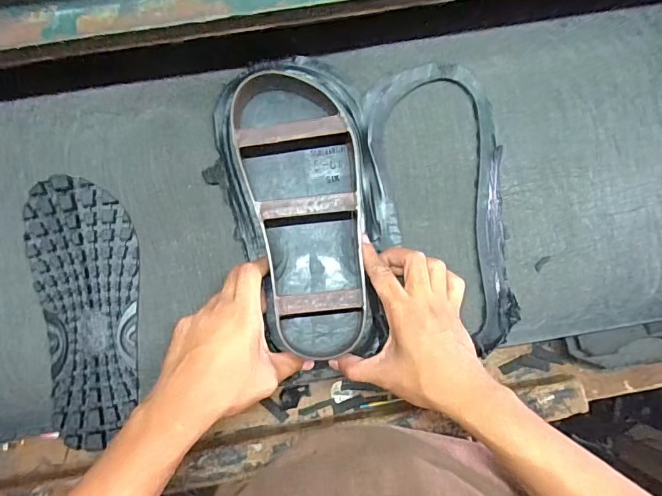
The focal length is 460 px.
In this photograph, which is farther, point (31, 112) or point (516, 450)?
point (31, 112)

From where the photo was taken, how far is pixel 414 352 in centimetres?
38.7

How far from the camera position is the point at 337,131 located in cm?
41.5

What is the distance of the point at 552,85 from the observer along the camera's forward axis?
0.478 meters

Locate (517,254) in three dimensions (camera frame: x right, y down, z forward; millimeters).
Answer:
(184, 7, 464)

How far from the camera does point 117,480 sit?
1.014ft

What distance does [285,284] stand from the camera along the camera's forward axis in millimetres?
440

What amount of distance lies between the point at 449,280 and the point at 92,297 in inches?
13.33

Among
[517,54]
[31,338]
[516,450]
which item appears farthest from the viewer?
[517,54]

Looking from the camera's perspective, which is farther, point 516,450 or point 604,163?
point 604,163

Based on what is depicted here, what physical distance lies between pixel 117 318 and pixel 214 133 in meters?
0.202

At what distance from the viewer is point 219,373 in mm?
356

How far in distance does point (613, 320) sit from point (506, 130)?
21.4cm

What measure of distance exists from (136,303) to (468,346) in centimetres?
31.1

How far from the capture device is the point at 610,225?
472 millimetres

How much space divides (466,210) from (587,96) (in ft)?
0.567

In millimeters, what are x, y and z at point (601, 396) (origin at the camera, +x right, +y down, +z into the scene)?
(300, 165, 525)

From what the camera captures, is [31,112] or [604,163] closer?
[31,112]

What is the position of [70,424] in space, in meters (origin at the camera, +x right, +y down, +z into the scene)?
(-0.241, 0.163, 0.413)

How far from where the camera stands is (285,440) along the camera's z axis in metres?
0.463

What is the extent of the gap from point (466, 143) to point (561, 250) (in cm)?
14.2

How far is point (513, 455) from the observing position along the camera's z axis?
35.8 cm

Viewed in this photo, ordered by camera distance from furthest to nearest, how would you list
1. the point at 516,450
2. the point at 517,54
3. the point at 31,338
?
the point at 517,54 > the point at 31,338 > the point at 516,450
